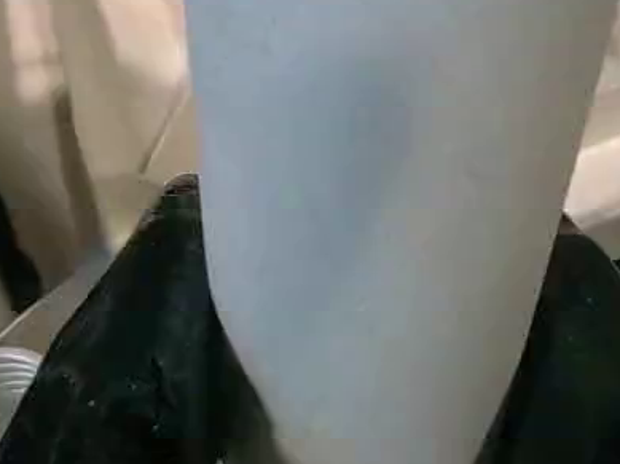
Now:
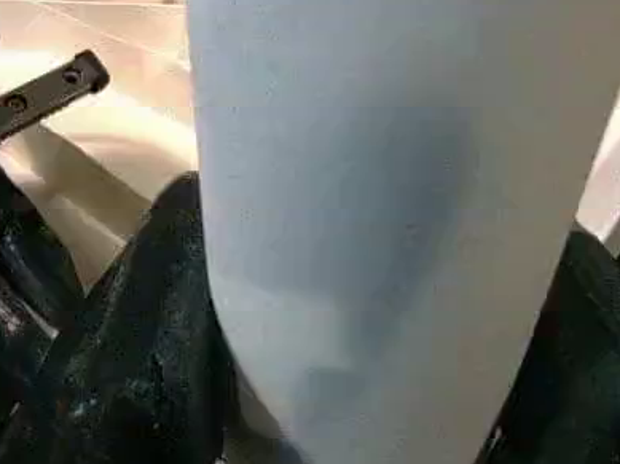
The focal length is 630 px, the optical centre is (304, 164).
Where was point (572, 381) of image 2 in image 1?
on the gripper
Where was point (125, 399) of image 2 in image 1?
on the gripper
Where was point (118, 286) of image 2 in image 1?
on the gripper
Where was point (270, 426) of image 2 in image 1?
on the gripper
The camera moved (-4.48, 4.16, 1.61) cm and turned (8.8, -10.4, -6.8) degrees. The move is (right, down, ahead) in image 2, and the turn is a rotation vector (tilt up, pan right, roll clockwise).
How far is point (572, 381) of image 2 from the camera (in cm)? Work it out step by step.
Match in image 1: it moves with the camera, so can't triangulate
Estimated depth: about 6.6 cm
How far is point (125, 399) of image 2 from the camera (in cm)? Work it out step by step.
Match in image 1: it moves with the camera, so can't triangulate
Estimated depth: about 5.5 cm
